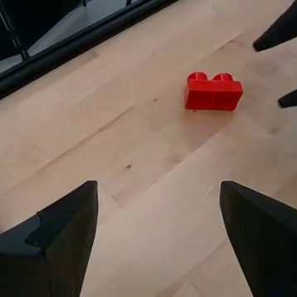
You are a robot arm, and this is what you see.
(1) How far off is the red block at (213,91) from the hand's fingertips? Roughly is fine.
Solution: Approximately 0.24 m.
